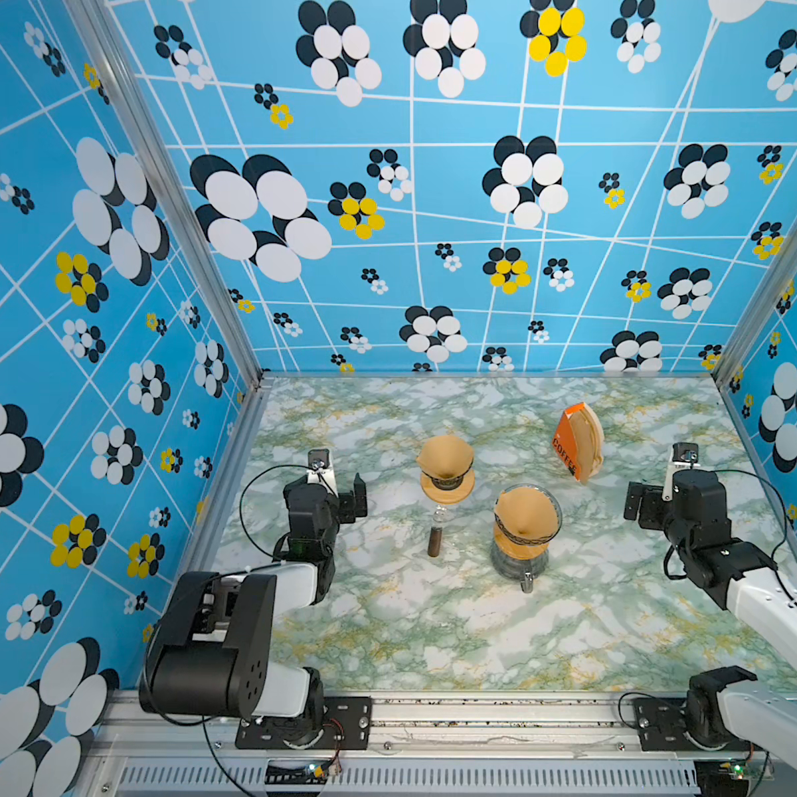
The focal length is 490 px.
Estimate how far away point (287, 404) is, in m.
1.178
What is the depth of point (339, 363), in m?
1.249
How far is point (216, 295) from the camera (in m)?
1.053
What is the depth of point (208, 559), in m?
0.946
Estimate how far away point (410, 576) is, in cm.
90.7
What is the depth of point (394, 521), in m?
0.973
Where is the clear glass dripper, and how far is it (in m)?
(529, 514), 0.818 m
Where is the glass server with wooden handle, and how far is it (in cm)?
(435, 536), 88.0 cm
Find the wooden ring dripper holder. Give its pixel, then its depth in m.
(457, 495), 0.880 m
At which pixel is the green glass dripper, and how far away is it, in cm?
(442, 483), 89.8 cm
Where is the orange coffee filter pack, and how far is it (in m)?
(578, 440), 0.999 m
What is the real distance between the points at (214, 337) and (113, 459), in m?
0.398
